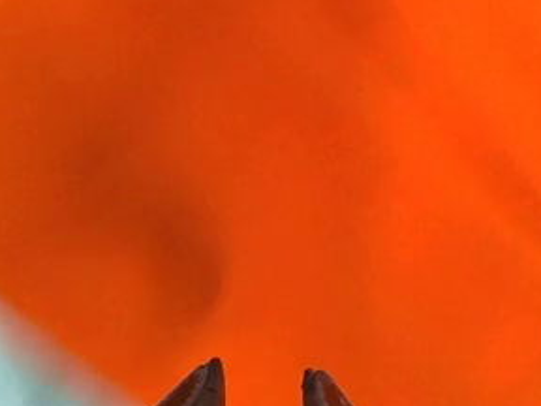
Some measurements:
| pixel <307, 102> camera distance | 210 millimetres |
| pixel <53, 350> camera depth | 203 millimetres |
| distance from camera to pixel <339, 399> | 120 millimetres |
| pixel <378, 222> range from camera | 219 millimetres |
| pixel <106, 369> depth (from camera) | 207 millimetres |
